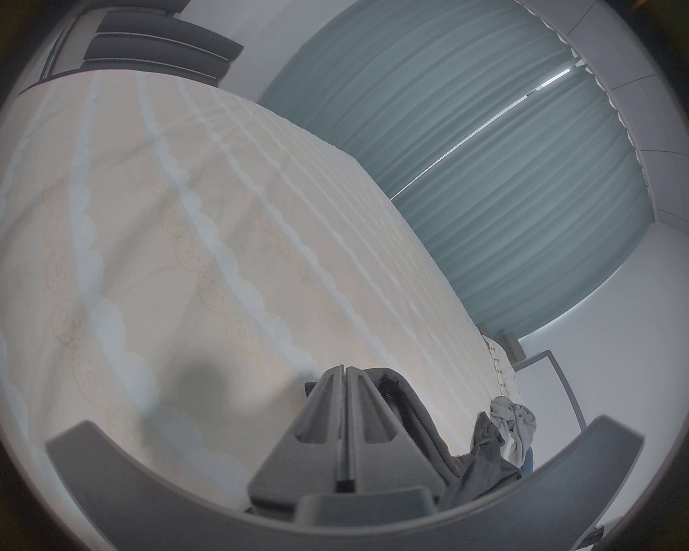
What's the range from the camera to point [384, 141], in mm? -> 1145 mm
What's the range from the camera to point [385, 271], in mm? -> 304 mm
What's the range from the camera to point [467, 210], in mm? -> 1121 mm
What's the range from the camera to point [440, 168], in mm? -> 1086 mm
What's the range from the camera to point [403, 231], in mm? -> 697 mm
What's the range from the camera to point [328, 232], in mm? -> 233 mm
